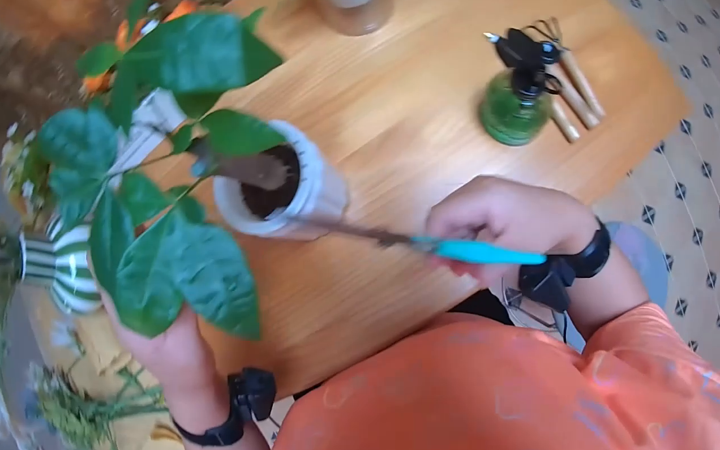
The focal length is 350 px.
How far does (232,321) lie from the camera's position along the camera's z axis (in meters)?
0.156

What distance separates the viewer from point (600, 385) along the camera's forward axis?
164mm

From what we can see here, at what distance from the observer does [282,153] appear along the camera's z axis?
305mm

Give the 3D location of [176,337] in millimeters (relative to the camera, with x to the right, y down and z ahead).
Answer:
(-108, 68, 176)

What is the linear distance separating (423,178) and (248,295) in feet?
0.880

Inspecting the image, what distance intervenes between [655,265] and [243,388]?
2.516 ft

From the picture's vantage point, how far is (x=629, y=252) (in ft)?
1.803

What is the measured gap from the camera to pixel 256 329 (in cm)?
16.0

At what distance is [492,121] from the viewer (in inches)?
13.28

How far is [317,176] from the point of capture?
1.004ft

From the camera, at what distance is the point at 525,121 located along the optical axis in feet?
1.041

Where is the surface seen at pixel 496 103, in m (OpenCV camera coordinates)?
(0.141, -0.125, 0.327)

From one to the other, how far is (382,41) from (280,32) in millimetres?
166

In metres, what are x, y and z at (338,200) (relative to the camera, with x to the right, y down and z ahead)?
(-0.024, -0.027, 0.398)

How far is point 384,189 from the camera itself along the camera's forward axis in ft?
1.271
